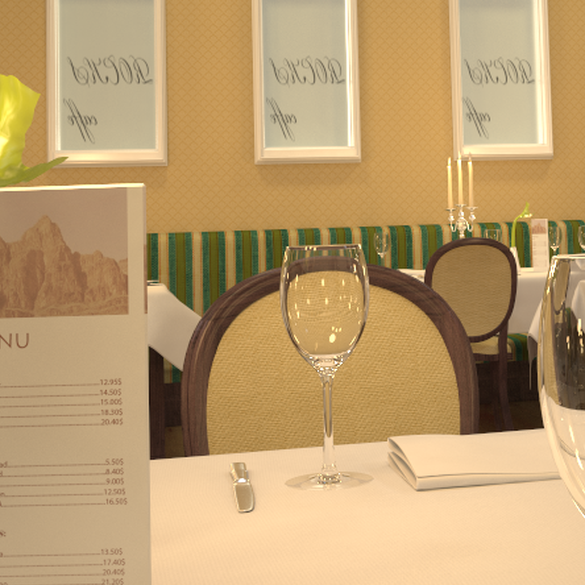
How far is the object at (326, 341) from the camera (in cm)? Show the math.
Endpoints: (323, 246), (332, 488)
Real size ≈ 23.7 cm
Apparent size = √((332 - 323)² + (488 - 246)²) = 242 px
Focal length ≈ 1170 px
Depth = focal length × real size / apparent size = 1170 × 23.7 / 242 = 114.6 cm
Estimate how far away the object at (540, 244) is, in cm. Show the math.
Endpoints: (538, 218), (539, 270)
Real size ≈ 27.6 cm
Apparent size = √((539 - 538)² + (270 - 218)²) = 52 px
Depth = focal length × real size / apparent size = 1170 × 27.6 / 52 = 621.0 cm
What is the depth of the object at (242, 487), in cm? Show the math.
Endpoints: (238, 461), (247, 512)
Real size ≈ 4.9 cm
Apparent size = √((247 - 238)² + (512 - 461)²) = 52 px
Depth = focal length × real size / apparent size = 1170 × 4.9 / 52 = 110.2 cm
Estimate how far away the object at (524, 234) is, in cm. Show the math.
Endpoints: (525, 201), (526, 267)
Real size ≈ 35.0 cm
Apparent size = √((526 - 525)² + (267 - 201)²) = 66 px
Depth = focal length × real size / apparent size = 1170 × 35.0 / 66 = 620.5 cm
